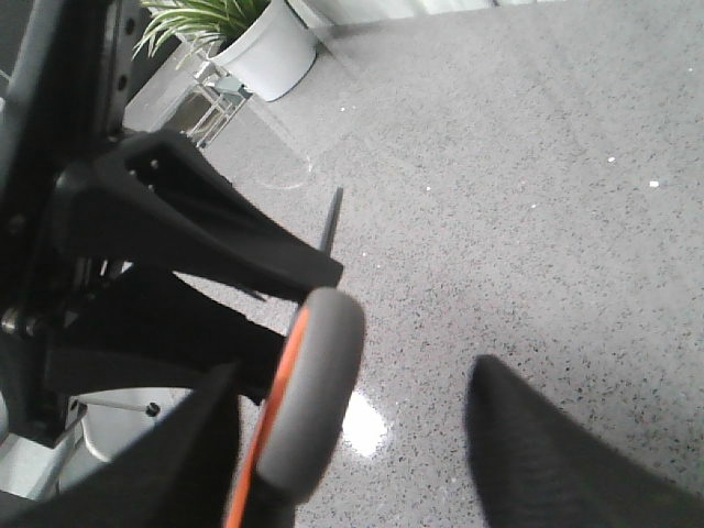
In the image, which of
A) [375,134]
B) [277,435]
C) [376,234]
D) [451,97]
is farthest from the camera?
[375,134]

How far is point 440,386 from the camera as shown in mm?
392

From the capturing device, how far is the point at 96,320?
0.154 m

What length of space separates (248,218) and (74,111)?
0.051m

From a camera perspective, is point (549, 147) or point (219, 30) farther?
point (219, 30)

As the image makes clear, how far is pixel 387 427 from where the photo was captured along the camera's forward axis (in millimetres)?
401

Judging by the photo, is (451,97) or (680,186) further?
(451,97)

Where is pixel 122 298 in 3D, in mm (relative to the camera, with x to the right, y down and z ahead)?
(-70, 14, 164)

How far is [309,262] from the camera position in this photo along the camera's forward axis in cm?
15.2

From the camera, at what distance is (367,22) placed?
95.1 centimetres

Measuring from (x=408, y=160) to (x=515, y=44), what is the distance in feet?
0.569

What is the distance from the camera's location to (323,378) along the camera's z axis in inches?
3.13

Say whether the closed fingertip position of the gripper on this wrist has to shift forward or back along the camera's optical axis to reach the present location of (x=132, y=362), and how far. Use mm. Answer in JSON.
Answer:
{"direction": "forward", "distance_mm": 34}

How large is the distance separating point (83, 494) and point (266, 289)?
0.075m

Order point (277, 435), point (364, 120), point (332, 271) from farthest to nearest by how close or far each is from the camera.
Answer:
point (364, 120), point (332, 271), point (277, 435)

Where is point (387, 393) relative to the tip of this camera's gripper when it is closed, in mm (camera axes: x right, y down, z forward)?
(24, 78, 302)

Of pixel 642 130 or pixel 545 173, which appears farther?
pixel 545 173

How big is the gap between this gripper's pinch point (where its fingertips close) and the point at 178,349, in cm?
6.3

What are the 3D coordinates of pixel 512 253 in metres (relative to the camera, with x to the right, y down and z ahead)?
(0.123, 0.001, 0.425)

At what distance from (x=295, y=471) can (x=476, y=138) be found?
1.655 feet

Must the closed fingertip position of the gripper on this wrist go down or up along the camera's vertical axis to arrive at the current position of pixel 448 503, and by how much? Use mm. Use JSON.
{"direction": "down", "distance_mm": 124}

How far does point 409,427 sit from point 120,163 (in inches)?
12.08

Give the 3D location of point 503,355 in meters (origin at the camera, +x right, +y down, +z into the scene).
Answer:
(0.102, 0.072, 0.375)

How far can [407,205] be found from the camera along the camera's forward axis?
55.1 centimetres

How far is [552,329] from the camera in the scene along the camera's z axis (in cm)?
36.3

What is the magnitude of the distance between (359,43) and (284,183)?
31.2cm

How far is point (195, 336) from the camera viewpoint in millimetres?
160
